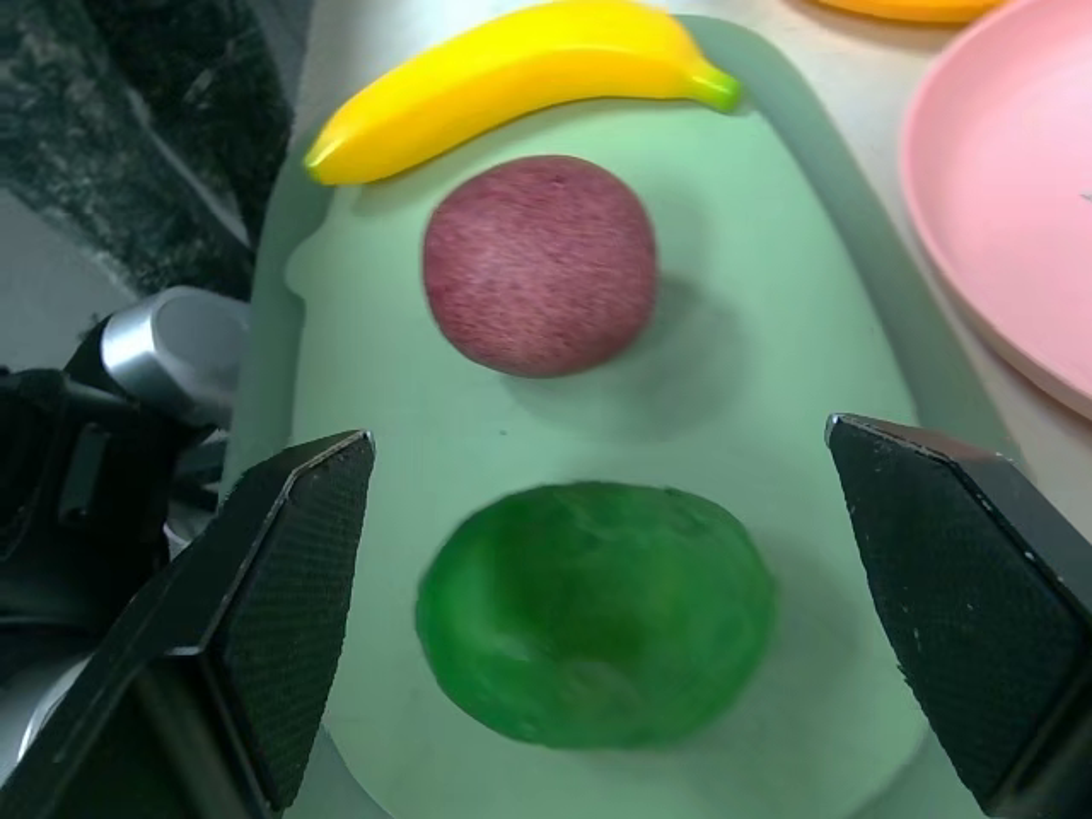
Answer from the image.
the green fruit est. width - 6.6 cm
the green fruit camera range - 11.7 cm
